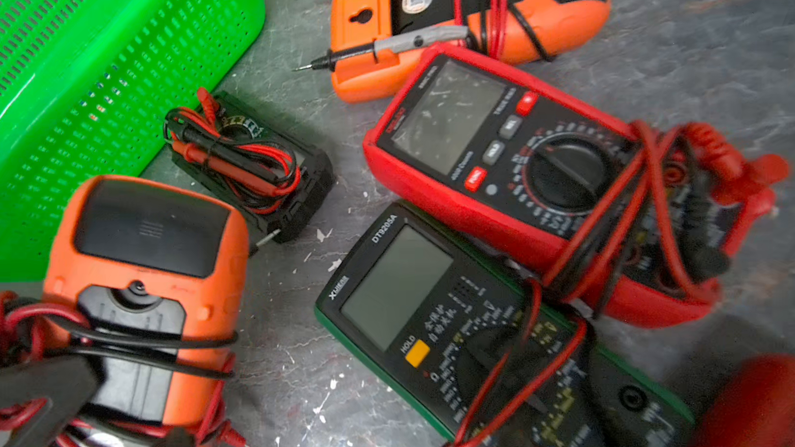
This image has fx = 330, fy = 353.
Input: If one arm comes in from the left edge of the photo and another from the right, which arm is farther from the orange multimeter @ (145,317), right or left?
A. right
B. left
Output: A
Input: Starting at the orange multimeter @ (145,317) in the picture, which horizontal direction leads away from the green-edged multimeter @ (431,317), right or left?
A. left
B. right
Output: A
